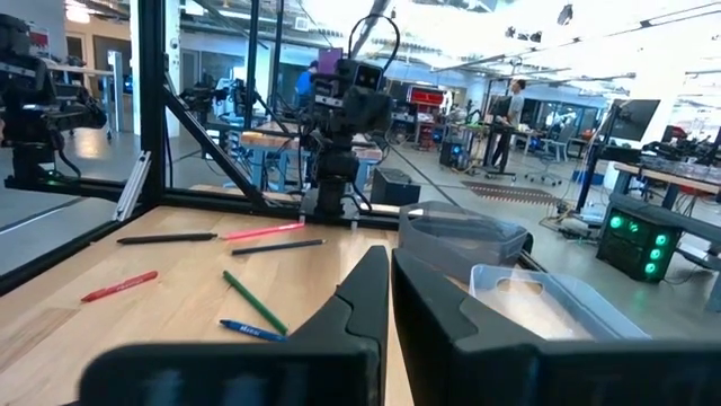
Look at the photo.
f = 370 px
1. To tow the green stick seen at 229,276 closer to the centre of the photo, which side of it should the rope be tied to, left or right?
Right.
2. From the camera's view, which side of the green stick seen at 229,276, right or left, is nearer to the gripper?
Right.
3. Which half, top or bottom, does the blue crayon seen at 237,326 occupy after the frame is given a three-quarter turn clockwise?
Bottom.
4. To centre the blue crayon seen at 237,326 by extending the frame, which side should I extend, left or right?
Left.
